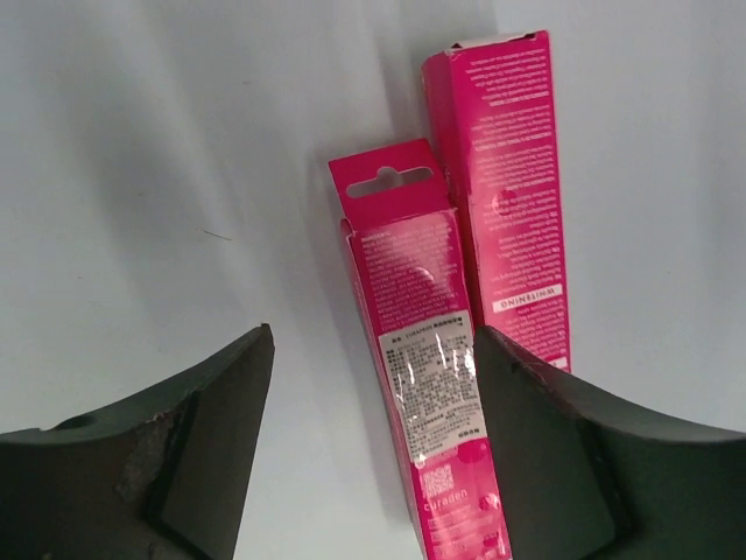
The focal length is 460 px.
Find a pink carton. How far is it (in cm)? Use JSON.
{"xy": [487, 90], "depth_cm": 13.7}
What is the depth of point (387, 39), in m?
0.162
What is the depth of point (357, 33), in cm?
15.9
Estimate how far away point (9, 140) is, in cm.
14.7
